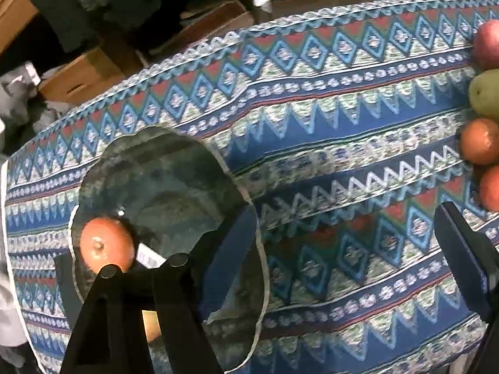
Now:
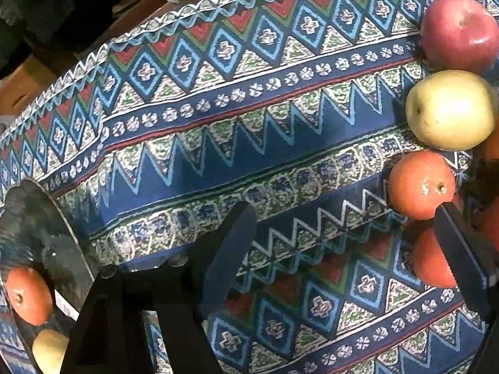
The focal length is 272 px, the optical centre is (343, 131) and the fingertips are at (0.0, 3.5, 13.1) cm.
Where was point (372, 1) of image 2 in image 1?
[440, 23]
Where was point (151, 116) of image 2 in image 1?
[293, 85]
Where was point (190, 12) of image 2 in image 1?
[314, 17]
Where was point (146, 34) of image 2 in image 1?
[277, 28]
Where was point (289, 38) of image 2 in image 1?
[388, 44]
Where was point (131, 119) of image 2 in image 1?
[276, 85]
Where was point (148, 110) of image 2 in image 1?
[290, 80]
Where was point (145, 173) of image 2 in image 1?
[289, 124]
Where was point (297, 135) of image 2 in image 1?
[400, 107]
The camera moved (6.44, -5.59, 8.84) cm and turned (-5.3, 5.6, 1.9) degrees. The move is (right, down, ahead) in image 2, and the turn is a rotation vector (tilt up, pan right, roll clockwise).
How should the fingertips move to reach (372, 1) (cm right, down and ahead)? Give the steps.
In image 1: (440, 23)
Lens distortion: too large to triangulate
Depth by eye ≈ 23.0 cm
Right of the camera ≈ 2.7 cm
Down from the camera ≈ -11.9 cm
Offset = (right, down, depth) − fingertips = (2.7, -11.9, 23.0) − (0.0, 3.5, 13.1) = (2.7, -15.4, 9.9) cm
Between the fingers? no
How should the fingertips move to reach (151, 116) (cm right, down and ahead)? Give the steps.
In image 1: (293, 85)
Lens distortion: too large to triangulate
Depth by eye ≈ 16.3 cm
Right of the camera ≈ -14.1 cm
Down from the camera ≈ -1.1 cm
Offset = (right, down, depth) − fingertips = (-14.1, -1.1, 16.3) − (0.0, 3.5, 13.1) = (-14.1, -4.6, 3.2) cm
Between the fingers? no
